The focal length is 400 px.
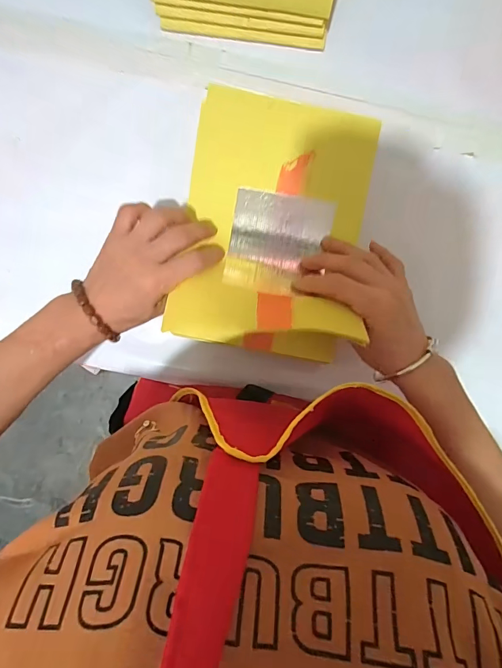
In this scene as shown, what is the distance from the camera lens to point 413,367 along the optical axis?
0.317 metres

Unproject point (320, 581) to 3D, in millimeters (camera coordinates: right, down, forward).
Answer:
(28, 99, 159)

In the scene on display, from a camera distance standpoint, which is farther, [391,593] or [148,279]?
[148,279]

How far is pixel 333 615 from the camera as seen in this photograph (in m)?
0.150

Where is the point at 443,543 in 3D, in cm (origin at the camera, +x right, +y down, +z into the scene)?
(8.5, 9.3, 17.6)

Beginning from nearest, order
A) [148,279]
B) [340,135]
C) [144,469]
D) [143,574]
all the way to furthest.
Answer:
[143,574]
[144,469]
[148,279]
[340,135]

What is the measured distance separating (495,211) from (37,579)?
48.0cm

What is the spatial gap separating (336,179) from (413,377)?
0.188 meters

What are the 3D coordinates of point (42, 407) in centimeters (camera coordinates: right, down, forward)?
(-68.0, 24.1, 130.0)

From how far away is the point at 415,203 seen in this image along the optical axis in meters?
0.423

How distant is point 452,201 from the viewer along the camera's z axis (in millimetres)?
416

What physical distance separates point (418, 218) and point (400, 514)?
0.340 m

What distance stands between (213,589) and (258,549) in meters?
0.026

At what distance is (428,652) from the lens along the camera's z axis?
14.4 cm

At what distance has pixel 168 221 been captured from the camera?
327 mm

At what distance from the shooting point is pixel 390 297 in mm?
313

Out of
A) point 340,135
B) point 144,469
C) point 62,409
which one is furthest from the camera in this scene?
point 62,409

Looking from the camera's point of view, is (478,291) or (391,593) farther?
(478,291)

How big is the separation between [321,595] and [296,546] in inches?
0.76

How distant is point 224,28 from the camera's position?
1.274 feet

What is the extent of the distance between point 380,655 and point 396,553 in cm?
3.6

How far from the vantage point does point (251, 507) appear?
17.6 centimetres

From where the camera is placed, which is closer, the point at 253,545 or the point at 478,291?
the point at 253,545
